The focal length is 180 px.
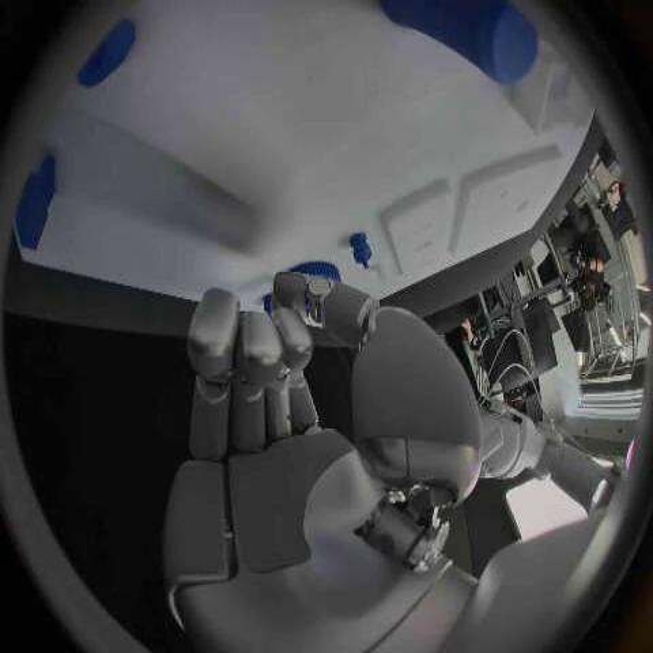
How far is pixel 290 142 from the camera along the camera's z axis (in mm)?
60

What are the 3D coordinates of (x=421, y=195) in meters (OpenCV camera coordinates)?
(0.066, -0.069, 0.099)

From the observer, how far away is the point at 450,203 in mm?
104

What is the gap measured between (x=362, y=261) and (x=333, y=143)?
75 millimetres

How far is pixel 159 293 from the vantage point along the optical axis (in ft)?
0.399

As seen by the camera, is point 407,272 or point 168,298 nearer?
point 168,298

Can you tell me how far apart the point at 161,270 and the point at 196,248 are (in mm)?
36

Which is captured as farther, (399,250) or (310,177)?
(399,250)

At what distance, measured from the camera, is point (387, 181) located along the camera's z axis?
0.296 feet

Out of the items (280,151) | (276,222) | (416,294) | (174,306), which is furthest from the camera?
(416,294)

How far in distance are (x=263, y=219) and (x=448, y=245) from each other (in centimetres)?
18.5

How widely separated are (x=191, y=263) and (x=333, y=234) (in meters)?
0.103

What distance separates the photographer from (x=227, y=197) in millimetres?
77

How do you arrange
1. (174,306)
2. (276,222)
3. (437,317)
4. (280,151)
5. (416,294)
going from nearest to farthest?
(280,151) → (276,222) → (174,306) → (416,294) → (437,317)

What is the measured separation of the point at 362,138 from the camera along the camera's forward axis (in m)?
0.065

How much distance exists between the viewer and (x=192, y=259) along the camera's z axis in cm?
10.3

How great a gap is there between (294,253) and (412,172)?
93 mm

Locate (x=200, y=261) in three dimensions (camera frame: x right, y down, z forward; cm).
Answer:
(-8.4, -3.5, 10.8)

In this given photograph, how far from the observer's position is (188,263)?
10.4 centimetres

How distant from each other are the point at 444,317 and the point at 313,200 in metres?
1.480

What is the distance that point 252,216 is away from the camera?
0.303 ft

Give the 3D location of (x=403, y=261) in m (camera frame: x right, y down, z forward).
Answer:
(0.083, -0.051, 0.171)
